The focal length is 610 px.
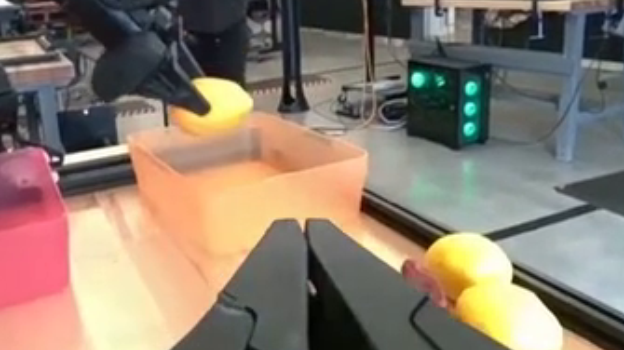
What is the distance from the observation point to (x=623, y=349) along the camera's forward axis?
1.351 ft

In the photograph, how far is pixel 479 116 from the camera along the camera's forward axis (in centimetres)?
348.8

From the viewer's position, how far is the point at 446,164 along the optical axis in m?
3.266

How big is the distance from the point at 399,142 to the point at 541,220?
1231 mm

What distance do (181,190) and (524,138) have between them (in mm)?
3322

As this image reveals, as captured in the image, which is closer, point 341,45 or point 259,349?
point 259,349

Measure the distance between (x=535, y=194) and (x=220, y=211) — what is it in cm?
253.9

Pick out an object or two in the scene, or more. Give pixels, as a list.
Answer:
- orange basket (248, 179)

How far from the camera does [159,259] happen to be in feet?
1.798

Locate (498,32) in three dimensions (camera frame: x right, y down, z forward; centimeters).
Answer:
(110.0, -85.7, 375.2)

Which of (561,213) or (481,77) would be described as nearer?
(561,213)

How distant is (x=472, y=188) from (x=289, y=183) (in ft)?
8.190

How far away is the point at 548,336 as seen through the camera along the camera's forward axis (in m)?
0.380

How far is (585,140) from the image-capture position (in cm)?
354.2

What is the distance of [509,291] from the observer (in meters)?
0.407

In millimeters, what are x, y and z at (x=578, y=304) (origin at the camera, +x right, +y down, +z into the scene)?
(181, 88, 445)

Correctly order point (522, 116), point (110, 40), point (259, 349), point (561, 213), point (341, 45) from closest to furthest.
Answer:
point (259, 349) → point (110, 40) → point (561, 213) → point (522, 116) → point (341, 45)

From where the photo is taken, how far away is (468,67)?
3.388 m
